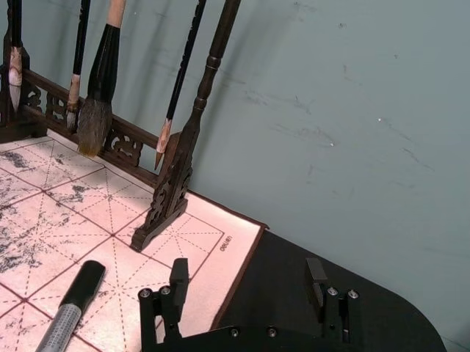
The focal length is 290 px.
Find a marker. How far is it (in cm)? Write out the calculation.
Location: (82, 291)
Edges: (60, 303), (82, 315)
Apparent size = √((82 - 60)² + (315 - 303)²) = 25 px
Real size ≈ 1.9 cm
Depth = focal length · real size / apparent size = 290 · 1.9 / 25 = 22.0 cm
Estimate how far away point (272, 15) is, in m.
0.346
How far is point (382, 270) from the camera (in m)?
0.410
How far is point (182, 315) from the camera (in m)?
0.263
